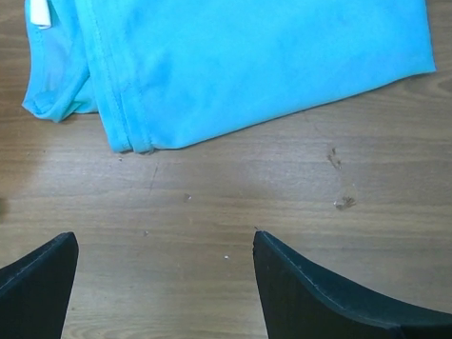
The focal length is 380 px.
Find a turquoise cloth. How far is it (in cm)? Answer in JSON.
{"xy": [187, 51], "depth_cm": 29.8}
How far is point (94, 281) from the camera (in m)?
0.332
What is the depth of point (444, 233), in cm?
27.5
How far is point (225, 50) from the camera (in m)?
0.289
